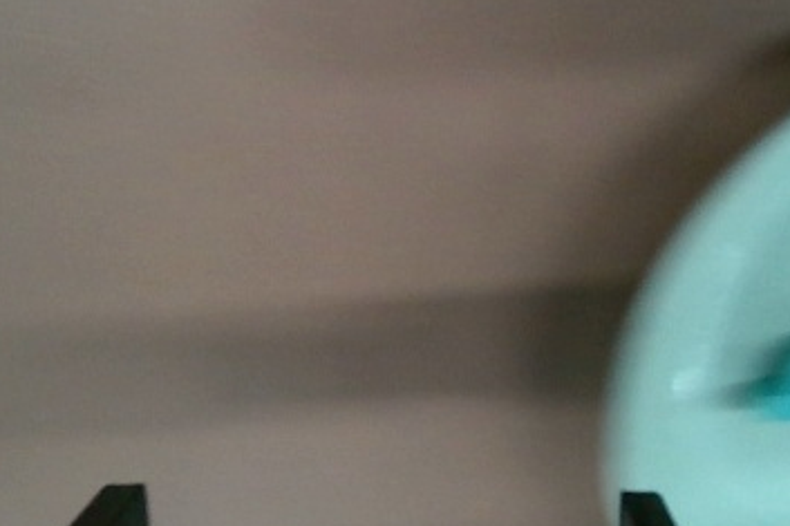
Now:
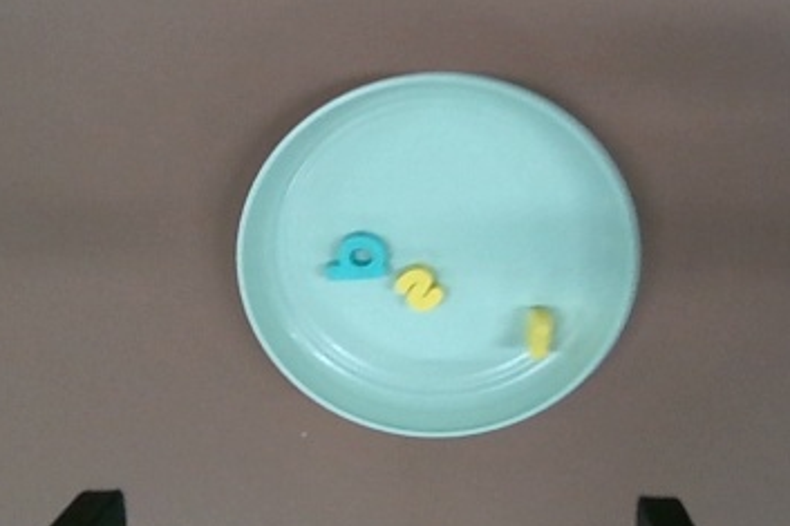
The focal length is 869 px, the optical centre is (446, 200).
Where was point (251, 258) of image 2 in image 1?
[631, 406]
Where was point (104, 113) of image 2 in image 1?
[310, 127]
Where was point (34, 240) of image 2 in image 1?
[168, 385]
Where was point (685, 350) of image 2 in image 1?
out of view
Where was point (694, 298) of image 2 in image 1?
out of view
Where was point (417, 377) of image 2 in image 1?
out of view
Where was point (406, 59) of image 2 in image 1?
out of view
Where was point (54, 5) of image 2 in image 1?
out of view
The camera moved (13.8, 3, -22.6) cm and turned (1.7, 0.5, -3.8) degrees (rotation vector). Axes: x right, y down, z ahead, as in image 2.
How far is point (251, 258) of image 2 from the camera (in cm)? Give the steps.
Same point in image 1: (631, 406)
Lens distortion: small
Without the rotation = (631, 406) rotated by (-1.7, -0.5, 3.8) degrees = (610, 445)
Shift in x = 610 − 251 = 359 px
Pixels from centre = 610 − 446 = 164 px
Depth = (focal length × move right − pixels from centre × move ahead) / shift = (869 × 13.8 − 164 × (-22.6)) / 359 = (11992.2 − (-3706.4)) / 359 = 15698.6 / 359 = 43.7 cm
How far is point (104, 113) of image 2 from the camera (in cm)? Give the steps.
Same point in image 1: (310, 127)
Lens distortion: small
Without the rotation = (310, 127) rotated by (-1.7, -0.5, 3.8) degrees = (307, 144)
Shift in x = 307 − 104 = 203 px
Pixels from centre = 307 − 446 = -139 px
Depth = (focal length × move right − pixels from centre × move ahead) / shift = (869 × 13.8 − (-139) × (-22.6)) / 203 = (11992.2 − 3141.4) / 203 = 8850.8 / 203 = 43.6 cm
